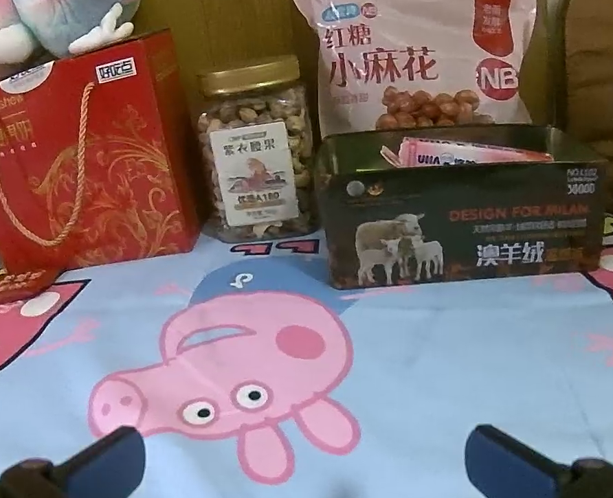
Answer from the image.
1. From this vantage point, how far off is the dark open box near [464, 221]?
Seen from the camera, the dark open box near [464, 221] lies at a depth of 32.0 centimeters.
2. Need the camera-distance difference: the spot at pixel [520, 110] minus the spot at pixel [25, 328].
The front-to-back separation from the spot at pixel [25, 328] back to the spot at pixel [520, 110] is 6.3 centimeters.
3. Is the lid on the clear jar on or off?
The lid is on the jar.
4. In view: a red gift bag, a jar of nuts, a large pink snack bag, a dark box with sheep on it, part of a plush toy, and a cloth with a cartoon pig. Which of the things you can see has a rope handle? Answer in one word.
Bag
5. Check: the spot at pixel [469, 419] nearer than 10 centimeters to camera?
No
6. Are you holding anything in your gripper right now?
No, my gripper is open with nothing between its fingers.
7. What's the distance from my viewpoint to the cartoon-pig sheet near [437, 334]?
From the look of it, the cartoon-pig sheet near [437, 334] is 29.1 centimeters from the camera.
